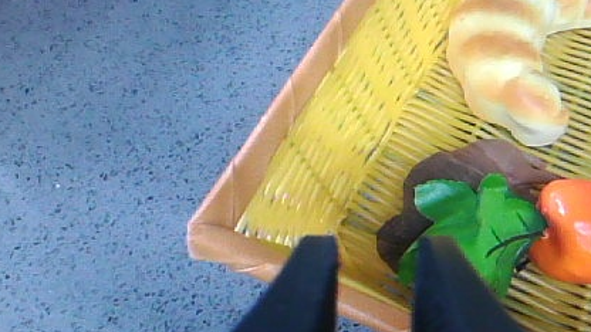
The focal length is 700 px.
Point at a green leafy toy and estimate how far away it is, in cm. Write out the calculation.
Position in the image: (492, 224)
Edge pixels: (434, 180), (524, 254)
Size in the image = √((524 − 434)² + (254 − 180)²) = 117 px
Real size ≈ 4.5 cm
Distance from the camera = focal length × real size / size in the image = 700 × 4.5 / 117 = 26.9 cm
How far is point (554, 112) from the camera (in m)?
0.329
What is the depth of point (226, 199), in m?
0.245
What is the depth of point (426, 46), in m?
0.364
